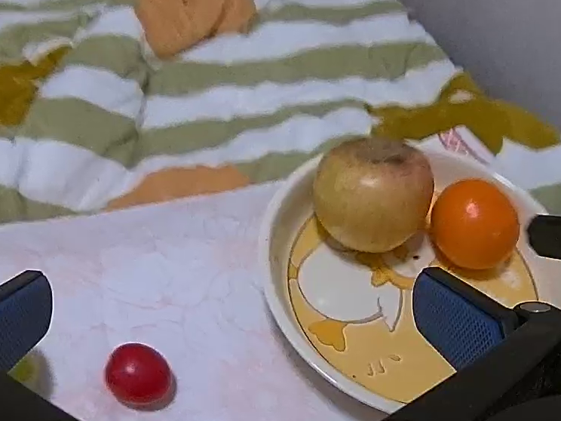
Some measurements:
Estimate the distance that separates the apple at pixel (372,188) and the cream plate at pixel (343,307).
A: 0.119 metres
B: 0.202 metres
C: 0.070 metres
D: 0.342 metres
C
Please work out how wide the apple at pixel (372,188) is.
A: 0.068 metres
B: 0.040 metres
A
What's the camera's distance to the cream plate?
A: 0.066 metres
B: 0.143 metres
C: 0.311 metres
C
